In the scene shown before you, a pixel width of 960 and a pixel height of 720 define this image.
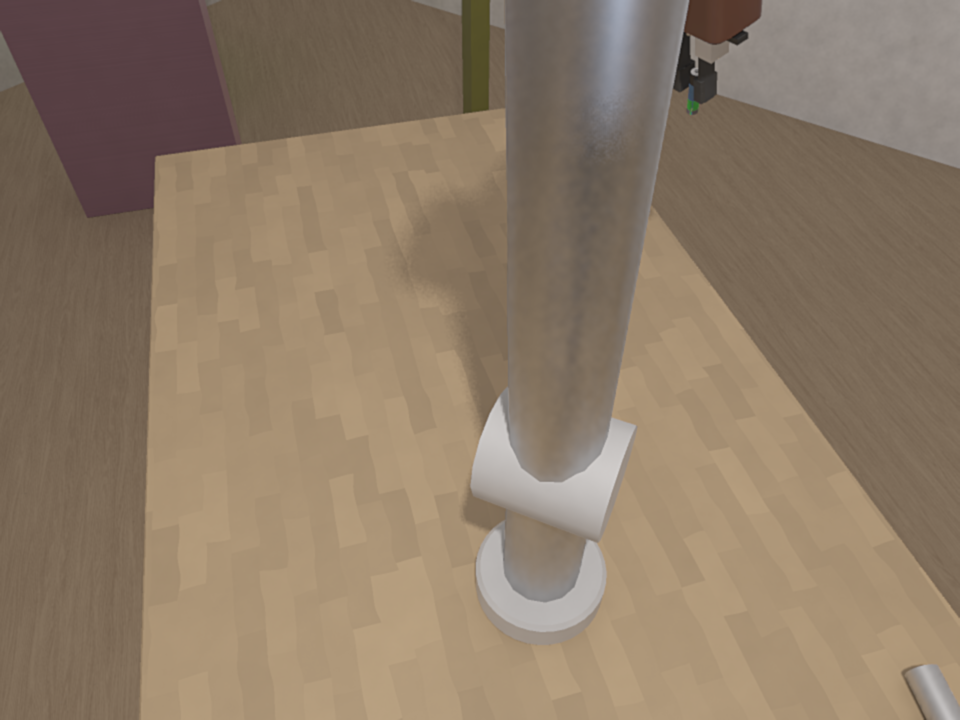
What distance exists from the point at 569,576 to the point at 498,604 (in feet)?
0.22

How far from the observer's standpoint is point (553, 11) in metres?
0.25

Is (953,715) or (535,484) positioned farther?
(953,715)

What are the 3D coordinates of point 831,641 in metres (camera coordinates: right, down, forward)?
(0.306, 0.245, 0.648)

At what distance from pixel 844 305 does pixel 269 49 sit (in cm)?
231.2

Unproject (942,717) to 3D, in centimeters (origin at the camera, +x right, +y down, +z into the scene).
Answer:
(36.2, 28.0, 58.3)

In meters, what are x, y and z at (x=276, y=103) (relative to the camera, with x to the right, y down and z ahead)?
(-0.723, -0.911, 2.647)

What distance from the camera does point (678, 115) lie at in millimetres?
2600

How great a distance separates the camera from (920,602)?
673mm

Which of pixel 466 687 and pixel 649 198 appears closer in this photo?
pixel 649 198

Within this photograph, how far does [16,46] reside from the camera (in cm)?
181.2

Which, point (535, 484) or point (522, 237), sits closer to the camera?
point (522, 237)

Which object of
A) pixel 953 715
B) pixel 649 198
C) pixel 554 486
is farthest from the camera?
pixel 953 715

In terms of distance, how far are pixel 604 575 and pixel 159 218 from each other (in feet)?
2.62

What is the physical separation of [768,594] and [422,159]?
80.4cm

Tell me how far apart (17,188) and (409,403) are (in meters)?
2.06

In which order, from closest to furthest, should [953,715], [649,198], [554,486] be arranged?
[649,198], [554,486], [953,715]

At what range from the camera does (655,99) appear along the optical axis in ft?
0.93

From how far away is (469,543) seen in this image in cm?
71.2

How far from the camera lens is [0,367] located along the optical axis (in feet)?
5.82

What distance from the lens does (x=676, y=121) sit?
8.437 feet

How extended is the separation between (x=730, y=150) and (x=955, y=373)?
1032mm

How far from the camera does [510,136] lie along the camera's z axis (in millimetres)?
311
